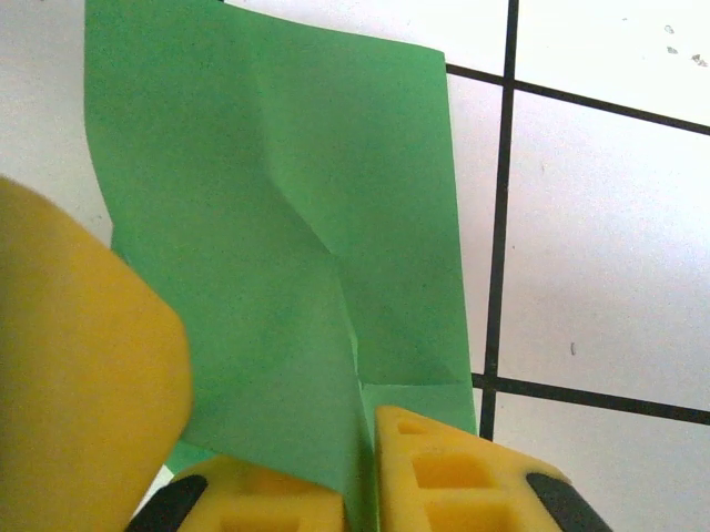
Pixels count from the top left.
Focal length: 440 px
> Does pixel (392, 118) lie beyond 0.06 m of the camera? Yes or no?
Yes.
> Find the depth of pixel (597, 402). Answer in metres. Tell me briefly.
Close to 0.124 m.
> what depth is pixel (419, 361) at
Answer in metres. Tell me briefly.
Somewhere near 0.117 m.
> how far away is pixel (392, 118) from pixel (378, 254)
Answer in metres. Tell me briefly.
Around 0.046 m, point to point.
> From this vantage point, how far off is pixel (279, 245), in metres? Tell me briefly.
Around 0.117 m.
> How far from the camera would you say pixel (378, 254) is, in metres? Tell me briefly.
About 0.123 m.
